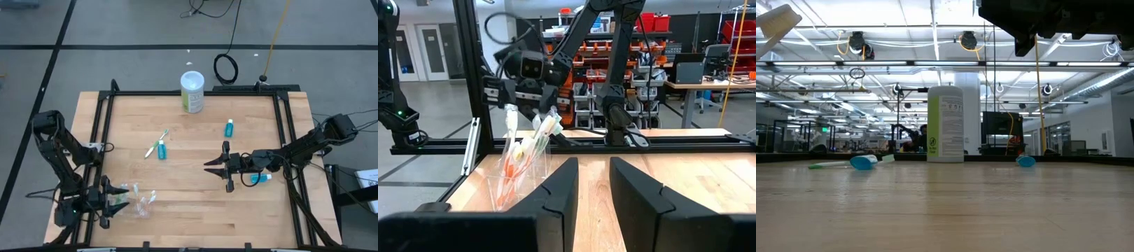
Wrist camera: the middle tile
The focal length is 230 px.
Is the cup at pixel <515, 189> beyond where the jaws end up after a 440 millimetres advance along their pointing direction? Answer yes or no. No.
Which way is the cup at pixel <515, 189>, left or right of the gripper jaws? I'm going with left.
